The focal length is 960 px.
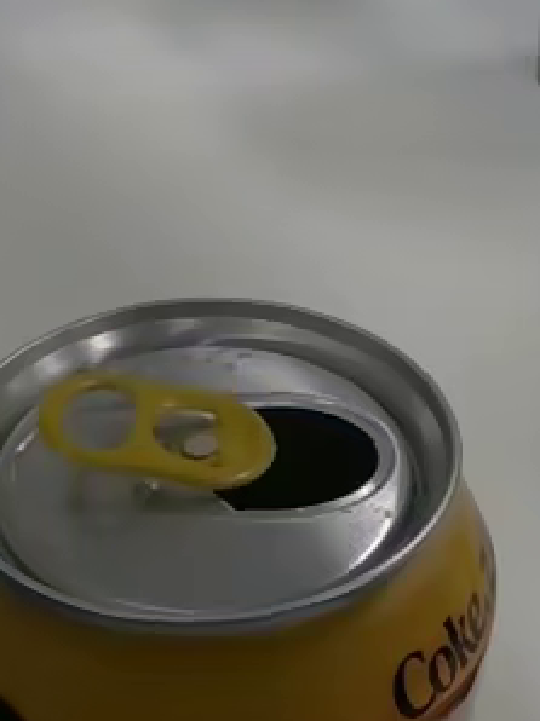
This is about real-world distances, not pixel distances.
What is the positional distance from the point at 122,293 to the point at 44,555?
0.296 meters

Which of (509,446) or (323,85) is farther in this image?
(323,85)

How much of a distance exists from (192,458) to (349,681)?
0.028m

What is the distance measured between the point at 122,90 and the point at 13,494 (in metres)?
0.534

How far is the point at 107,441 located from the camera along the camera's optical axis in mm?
100

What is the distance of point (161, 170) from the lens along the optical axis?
48.8cm

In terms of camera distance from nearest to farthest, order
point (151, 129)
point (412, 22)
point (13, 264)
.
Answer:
point (13, 264) < point (151, 129) < point (412, 22)

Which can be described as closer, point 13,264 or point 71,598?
point 71,598

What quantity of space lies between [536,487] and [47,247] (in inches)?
9.17

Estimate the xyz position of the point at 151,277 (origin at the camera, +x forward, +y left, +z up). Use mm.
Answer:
(392, 49, 34)

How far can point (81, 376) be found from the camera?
10.8cm

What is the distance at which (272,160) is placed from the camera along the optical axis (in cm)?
50.1

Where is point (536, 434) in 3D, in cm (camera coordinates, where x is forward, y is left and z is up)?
(31.0, -8.5, -2.4)

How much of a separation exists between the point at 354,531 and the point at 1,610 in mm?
35

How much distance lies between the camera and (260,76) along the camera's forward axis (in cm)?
62.3

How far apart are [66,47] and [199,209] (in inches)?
11.67

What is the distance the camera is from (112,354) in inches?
4.56

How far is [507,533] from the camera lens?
269mm

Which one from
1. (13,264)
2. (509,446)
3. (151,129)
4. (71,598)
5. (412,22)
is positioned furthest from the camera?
(412,22)

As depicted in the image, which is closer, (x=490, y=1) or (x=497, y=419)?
(x=497, y=419)

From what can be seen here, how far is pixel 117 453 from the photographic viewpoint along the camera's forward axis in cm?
9.9

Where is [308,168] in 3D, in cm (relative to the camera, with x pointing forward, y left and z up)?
(49.5, -1.9, 9.8)

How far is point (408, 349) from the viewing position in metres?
0.348
